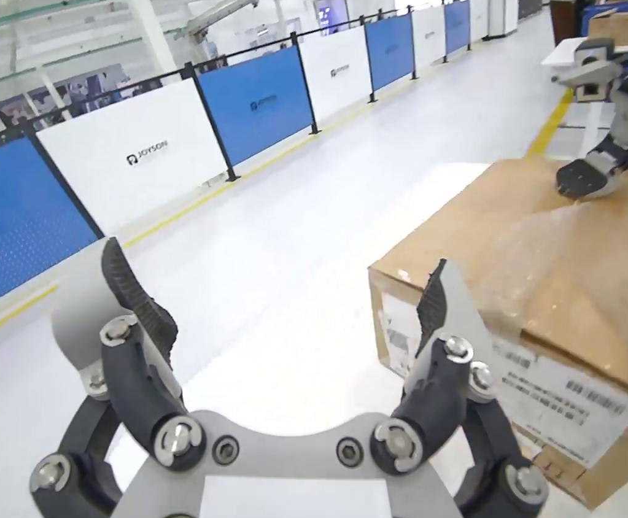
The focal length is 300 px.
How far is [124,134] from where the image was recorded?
225.7 cm

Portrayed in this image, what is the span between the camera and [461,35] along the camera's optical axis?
5837 mm

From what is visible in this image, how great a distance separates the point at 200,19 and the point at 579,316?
10.025 meters

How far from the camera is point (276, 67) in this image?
3.117 m

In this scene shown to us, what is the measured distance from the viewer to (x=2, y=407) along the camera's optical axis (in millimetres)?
1208

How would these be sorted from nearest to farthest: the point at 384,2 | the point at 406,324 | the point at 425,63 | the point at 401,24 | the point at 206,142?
the point at 406,324 < the point at 206,142 < the point at 401,24 < the point at 425,63 < the point at 384,2

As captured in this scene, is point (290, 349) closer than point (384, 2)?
Yes

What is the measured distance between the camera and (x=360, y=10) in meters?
7.249

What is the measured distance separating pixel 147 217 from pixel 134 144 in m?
0.675

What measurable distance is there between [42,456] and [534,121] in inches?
154.99

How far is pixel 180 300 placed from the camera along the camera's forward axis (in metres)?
1.648

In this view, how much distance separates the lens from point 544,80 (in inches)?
139.19

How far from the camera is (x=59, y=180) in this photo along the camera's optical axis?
199.5 cm

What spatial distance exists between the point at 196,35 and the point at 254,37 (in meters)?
1.623

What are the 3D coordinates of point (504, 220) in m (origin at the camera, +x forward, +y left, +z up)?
(0.324, -0.202, 0.041)

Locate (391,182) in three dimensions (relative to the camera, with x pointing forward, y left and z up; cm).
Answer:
(228.9, -59.1, 58.5)

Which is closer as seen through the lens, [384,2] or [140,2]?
[140,2]

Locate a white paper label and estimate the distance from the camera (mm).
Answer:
(554, 387), 217 mm
